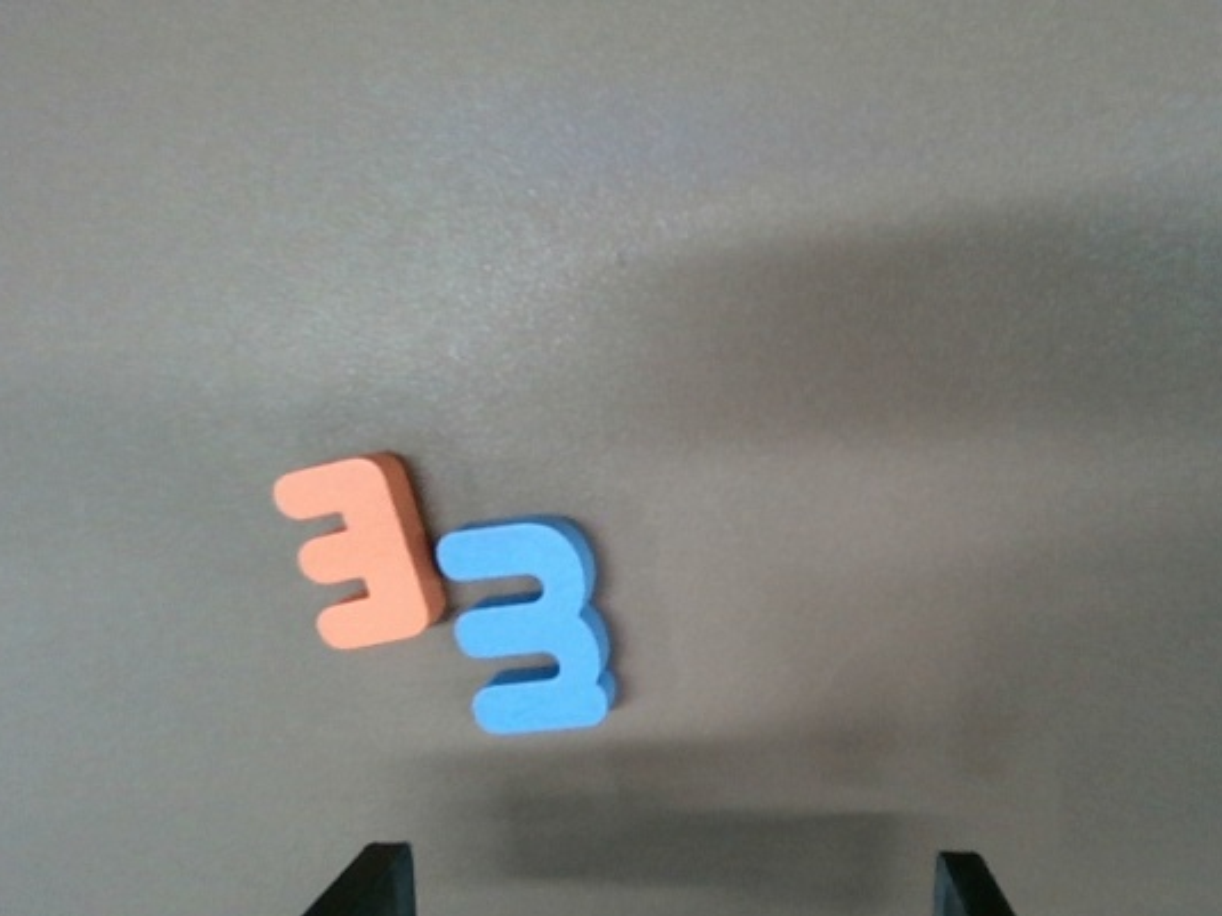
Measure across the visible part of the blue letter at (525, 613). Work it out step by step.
Real size: about 3.7 cm
Opposite edges: (510, 522), (545, 731)
Size in pixels = sqrt((545 - 510)^2 + (731 - 522)^2) = 212 px
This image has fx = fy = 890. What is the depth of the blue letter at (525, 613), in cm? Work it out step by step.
Depth = focal length * real size / size in pixels = 890 * 3.7 / 212 = 15.5 cm
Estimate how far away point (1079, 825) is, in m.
0.16
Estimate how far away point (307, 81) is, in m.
0.14
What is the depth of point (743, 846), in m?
0.16
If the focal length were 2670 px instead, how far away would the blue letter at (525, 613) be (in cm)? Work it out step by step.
Depth = focal length * real size / size in pixels = 2670 * 3.7 / 212 = 46.6 cm
